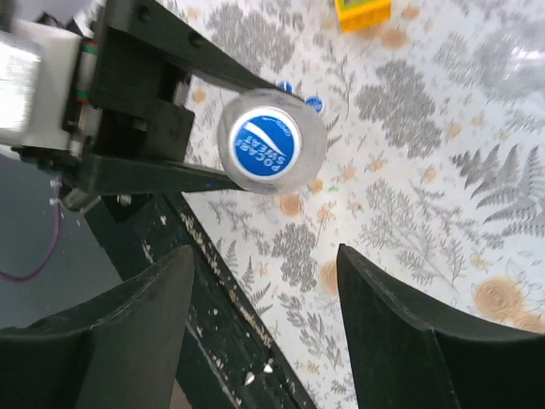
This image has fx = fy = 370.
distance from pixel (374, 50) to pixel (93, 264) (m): 0.496
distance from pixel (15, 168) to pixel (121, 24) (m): 0.573
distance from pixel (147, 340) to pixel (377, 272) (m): 0.068
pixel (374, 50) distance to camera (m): 0.474
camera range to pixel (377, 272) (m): 0.112
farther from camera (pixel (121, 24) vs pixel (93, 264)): pixel (93, 264)
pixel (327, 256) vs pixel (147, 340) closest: pixel (147, 340)
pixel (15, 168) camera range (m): 0.617
